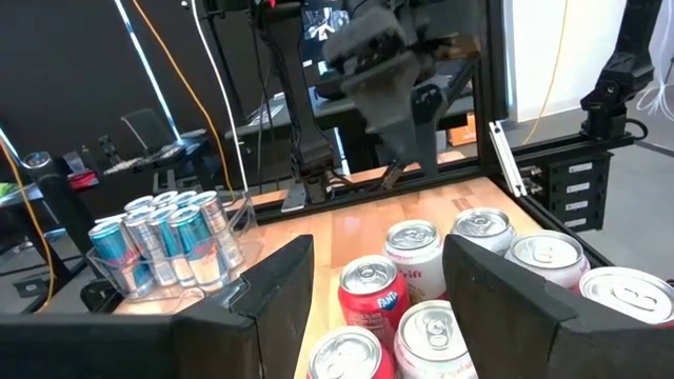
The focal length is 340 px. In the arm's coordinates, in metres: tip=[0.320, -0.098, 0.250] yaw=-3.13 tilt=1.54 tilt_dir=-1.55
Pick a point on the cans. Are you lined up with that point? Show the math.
Cans: at (368, 290)
Where the gripper would land if lowered straight down: below the image
Gap right in the image ≈ -0.016 m
Gap up in the image ≈ 0.152 m
Image right, in the arm's axes = (cos(yaw), sin(yaw)) = (cos(-3.13), sin(-3.13)) = (-1.000, -0.012)
Image up, in the arm's axes = (-sin(yaw), cos(yaw)) = (0.012, -1.000)
Move = gap right · image right + gap up · image up = -0.016 · (-1.000, -0.012) + 0.152 · (0.012, -1.000) = (0.018, -0.152) m
New position = tip + move = (0.320, -0.098) + (0.018, -0.152) = (0.338, -0.250) m
Distance to move = √(0.018² + (-0.152)²) = 0.153 m
Lined up (within 0.02 m)? 0.153 ≥ 0.02, so no
